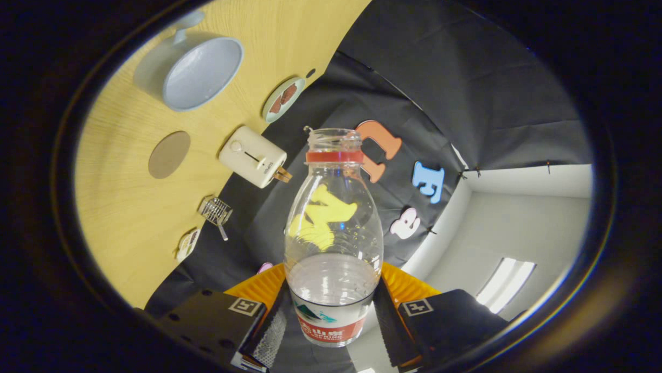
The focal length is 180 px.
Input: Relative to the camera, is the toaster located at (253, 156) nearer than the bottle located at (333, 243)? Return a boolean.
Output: false
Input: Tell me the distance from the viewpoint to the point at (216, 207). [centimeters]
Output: about 50.0 cm
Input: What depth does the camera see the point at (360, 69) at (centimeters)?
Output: about 81.4 cm
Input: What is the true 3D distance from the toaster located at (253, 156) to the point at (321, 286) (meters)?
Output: about 0.424 m
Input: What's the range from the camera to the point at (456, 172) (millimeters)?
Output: about 1282 mm
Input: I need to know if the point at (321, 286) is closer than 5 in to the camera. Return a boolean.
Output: true
